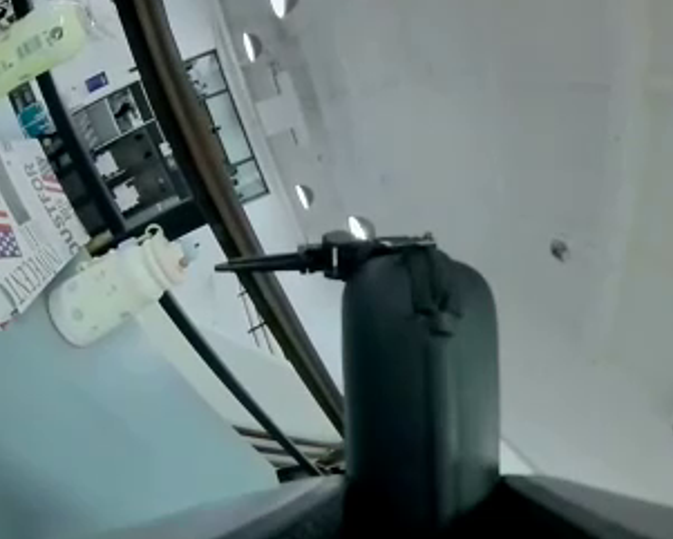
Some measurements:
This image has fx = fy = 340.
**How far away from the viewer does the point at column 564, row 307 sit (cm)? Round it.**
Its depth is about 315 cm.

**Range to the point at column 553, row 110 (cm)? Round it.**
Looks like 241 cm.

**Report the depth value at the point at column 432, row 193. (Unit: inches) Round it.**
Somewhere near 172 in.

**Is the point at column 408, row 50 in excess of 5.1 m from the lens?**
no

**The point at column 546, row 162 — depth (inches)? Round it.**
106 in.

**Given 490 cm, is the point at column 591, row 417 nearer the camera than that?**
yes

